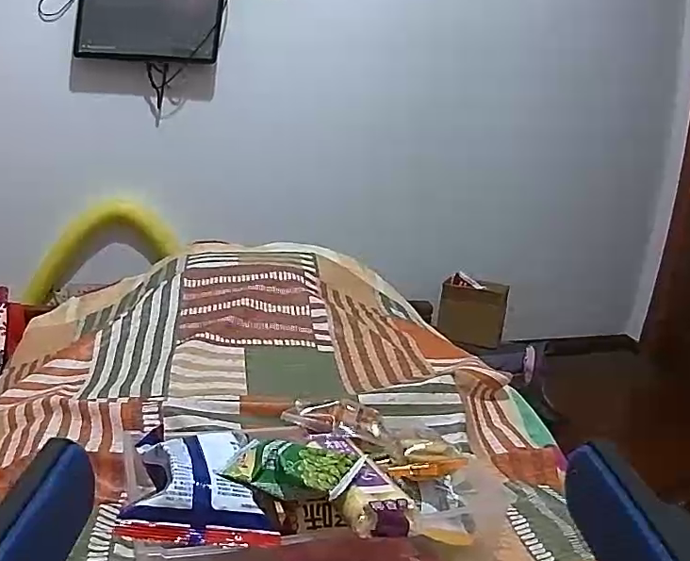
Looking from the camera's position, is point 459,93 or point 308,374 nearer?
point 308,374

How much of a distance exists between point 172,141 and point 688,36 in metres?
2.114

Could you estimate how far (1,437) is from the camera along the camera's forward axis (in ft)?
1.688

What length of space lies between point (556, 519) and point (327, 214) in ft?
4.676

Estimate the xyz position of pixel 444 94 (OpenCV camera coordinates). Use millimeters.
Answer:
(321, -597, 1784)

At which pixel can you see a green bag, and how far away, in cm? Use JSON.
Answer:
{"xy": [303, 469], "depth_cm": 32.3}

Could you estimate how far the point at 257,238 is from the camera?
1748mm

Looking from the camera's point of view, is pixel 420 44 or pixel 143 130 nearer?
pixel 143 130

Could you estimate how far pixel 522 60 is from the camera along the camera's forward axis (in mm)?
1829

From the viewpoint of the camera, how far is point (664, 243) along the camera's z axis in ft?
7.318

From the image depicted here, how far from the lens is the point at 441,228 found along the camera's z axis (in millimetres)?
1944

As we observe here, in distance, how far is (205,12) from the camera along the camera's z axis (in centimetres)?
140.3

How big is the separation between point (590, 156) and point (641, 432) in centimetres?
104.7

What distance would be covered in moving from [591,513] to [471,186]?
6.241 ft

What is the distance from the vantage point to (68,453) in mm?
98

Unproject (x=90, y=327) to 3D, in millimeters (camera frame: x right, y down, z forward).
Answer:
(-401, 74, 849)

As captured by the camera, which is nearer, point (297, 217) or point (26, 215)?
point (26, 215)

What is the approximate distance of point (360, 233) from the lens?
1.853 meters
